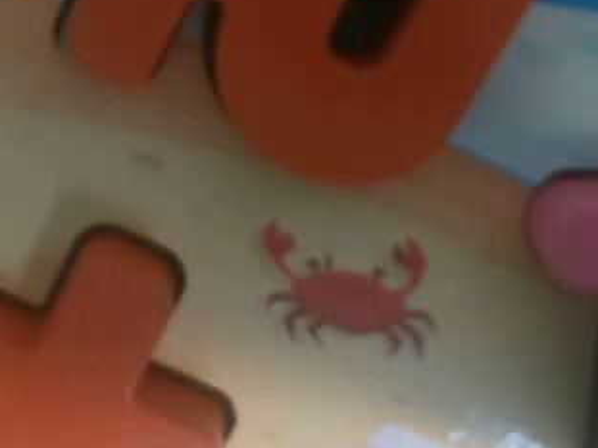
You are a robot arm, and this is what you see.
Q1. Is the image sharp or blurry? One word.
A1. Blurry

Q2. Is the surface at (x=218, y=306) less than 3in from the camera?
A2. no

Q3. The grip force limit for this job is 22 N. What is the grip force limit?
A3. The grip force limit is 22 N.

Q4. Is the orange plus at (x=62, y=389) less than 9in out from the lens?
A4. yes

Q5. What's the camera depth reading for the surface at (x=110, y=414), in inches? No need to be exact. Digits only.
A5. 5

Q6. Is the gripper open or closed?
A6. I can't tell, because the gripper's fingers aren't clearly visible in this photo.

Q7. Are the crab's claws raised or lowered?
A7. Raised up

Q8. Find the depth of the surface at (x=262, y=133). In inches, please. No need to be exact. Digits only.
A8. 5

